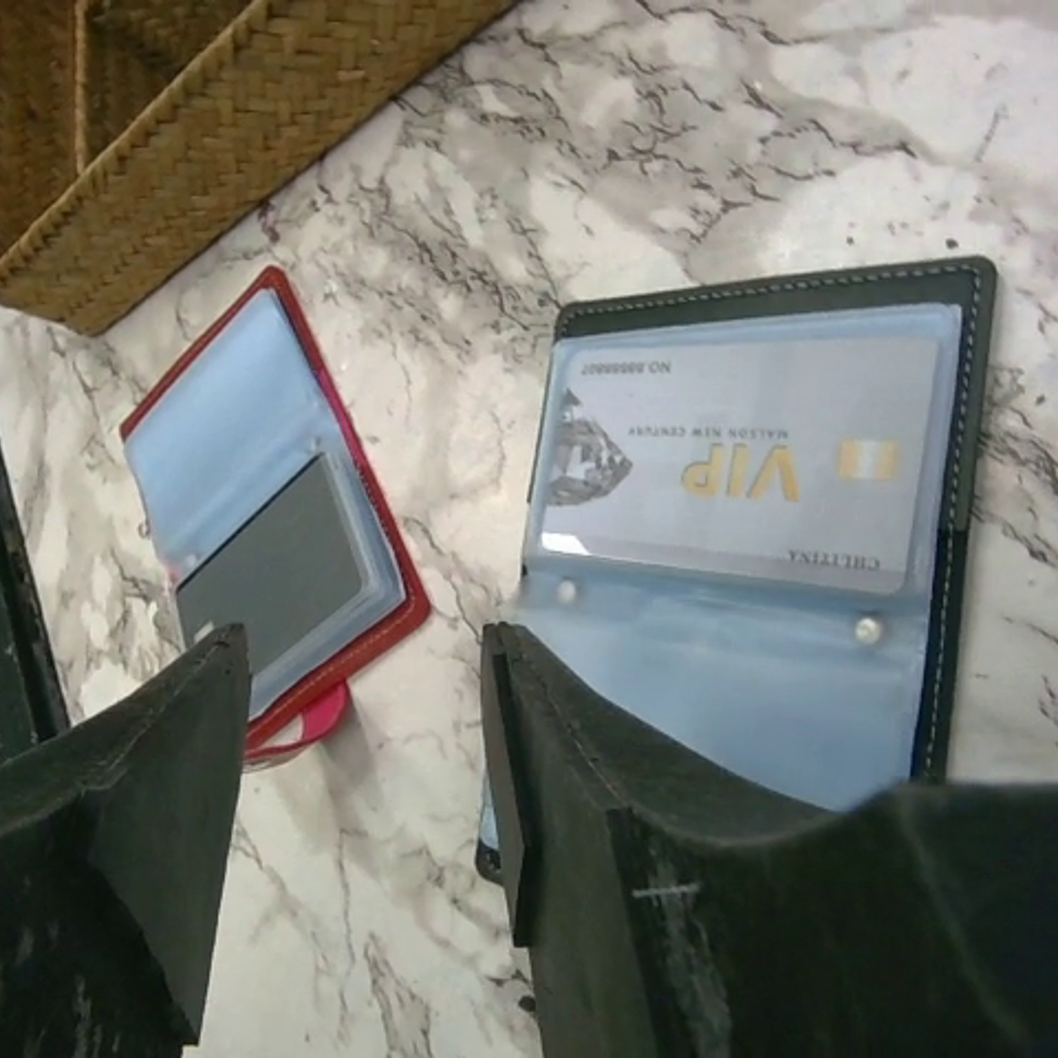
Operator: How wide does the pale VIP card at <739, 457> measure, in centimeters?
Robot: It measures about 5.3 centimeters.
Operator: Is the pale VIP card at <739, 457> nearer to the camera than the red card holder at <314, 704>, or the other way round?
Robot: It's the pale VIP card.
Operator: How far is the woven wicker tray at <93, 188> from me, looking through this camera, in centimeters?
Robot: The depth is 32.0 centimeters.
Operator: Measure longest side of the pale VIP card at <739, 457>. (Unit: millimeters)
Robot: About 87 millimeters.
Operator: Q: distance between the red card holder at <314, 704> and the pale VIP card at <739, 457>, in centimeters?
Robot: Roughly 15.3 centimeters.
